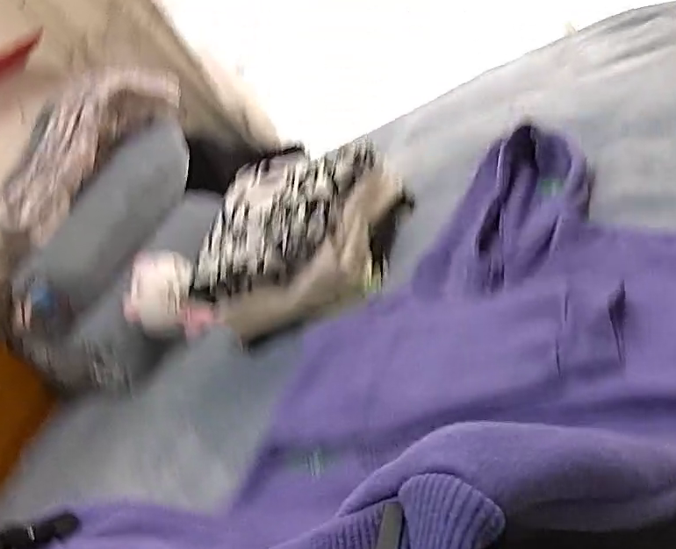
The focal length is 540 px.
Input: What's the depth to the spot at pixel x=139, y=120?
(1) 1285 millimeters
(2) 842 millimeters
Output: 1
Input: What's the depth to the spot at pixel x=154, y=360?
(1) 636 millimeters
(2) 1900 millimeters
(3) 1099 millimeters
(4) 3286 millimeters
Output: 3
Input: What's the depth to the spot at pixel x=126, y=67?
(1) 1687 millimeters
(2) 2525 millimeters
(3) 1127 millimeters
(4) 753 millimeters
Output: 1
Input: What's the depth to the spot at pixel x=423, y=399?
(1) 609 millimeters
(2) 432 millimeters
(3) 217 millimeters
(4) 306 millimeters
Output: 2
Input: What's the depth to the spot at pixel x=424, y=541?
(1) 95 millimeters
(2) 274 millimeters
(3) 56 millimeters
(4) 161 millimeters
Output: 1
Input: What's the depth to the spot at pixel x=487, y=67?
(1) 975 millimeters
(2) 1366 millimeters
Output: 2
